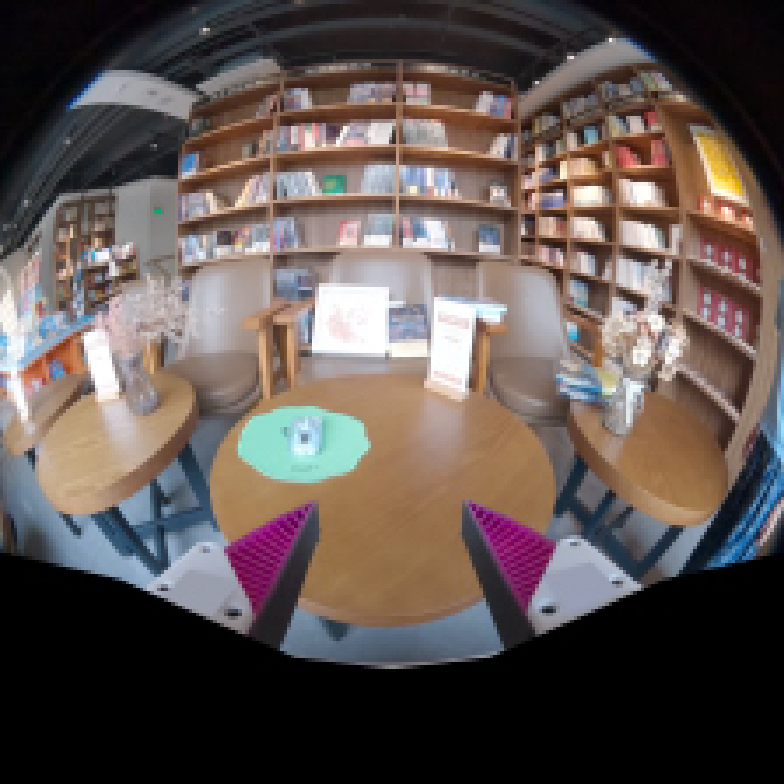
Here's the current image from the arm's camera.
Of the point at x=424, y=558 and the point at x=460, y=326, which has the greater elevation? The point at x=460, y=326.
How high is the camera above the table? 33.6 cm.
